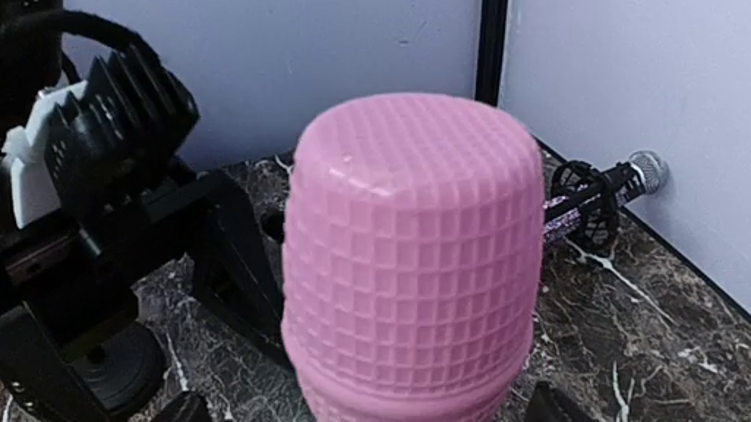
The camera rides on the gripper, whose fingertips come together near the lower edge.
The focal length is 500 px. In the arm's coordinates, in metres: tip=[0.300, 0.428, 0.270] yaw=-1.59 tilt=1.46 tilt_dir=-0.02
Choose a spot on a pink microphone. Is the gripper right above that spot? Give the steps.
Pink microphone: at (413, 252)
Going straight down, the gripper lands at: (370, 420)
Gap right in the image ≈ 0.003 m
Gap up in the image ≈ -0.008 m, ignoring height (the point only appears above the landing spot because of the viewpoint)
Image right, in the arm's axes = (cos(yaw), sin(yaw)) = (cos(-1.59), sin(-1.59)) = (-0.019, -1.000)
Image up, in the arm's axes = (-sin(yaw), cos(yaw)) = (1.000, -0.019)
Move = gap right * image right + gap up * image up = 0.003 * (-0.019, -1.000) + (-0.008) * (1.000, -0.019) = (-0.008, -0.003) m
Target = tip + move = (0.300, 0.428) + (-0.008, -0.003) = (0.292, 0.425) m
Distance to move = sqrt((-0.008)^2 + (-0.003)^2) = 0.009 m
Lined up (within 0.02 m)? 0.009 < 0.02, so yes
